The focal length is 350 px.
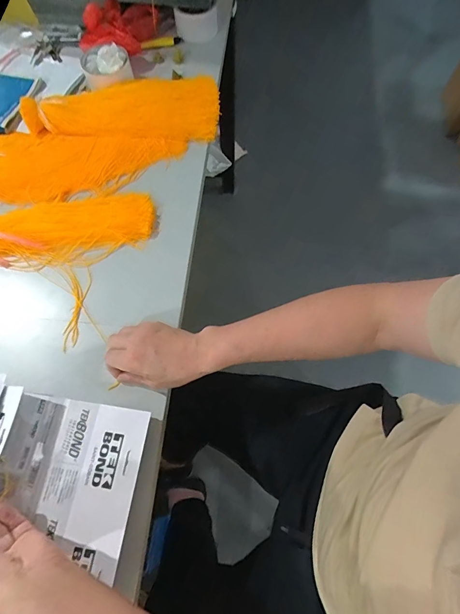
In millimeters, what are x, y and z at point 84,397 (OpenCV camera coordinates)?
(-190, 118, 457)

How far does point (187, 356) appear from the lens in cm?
41.8

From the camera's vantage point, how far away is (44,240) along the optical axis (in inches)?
20.73

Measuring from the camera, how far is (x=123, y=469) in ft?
1.337

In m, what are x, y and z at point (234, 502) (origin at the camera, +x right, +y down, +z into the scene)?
(0.013, 0.595, 1.070)

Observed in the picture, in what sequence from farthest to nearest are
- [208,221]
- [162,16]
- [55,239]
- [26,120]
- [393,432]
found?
[208,221] > [162,16] > [26,120] > [55,239] > [393,432]

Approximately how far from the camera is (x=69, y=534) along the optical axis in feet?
1.248

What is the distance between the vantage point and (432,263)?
1.505 metres

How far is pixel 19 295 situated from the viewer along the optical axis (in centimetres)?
51.2

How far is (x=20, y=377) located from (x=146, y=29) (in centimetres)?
69.4

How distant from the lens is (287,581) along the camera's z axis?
431 millimetres

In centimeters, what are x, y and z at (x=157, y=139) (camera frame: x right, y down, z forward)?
(-12.3, -28.4, 59.7)

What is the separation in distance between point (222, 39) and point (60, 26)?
12.98 inches

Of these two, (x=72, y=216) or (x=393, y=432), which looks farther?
(x=72, y=216)

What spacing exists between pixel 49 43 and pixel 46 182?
0.349m

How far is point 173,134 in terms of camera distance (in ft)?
2.025

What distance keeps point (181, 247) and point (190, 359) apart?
9.21 inches

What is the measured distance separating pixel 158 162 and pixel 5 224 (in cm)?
25.8

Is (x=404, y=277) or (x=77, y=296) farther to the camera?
(x=404, y=277)

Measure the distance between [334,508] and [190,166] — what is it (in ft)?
1.754

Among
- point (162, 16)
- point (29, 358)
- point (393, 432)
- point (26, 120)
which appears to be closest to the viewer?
point (393, 432)

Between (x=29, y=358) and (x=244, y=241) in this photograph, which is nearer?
(x=29, y=358)

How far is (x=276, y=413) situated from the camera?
0.563 metres
